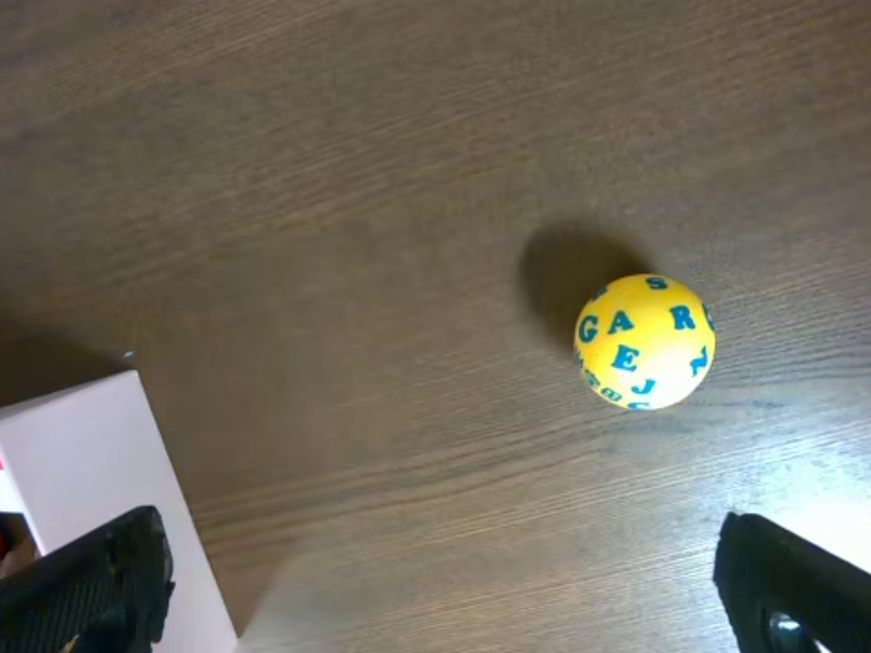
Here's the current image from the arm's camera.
the ball at column 646, row 338 depth: 26 centimeters.
the ball at column 646, row 338 width: 6 centimeters.
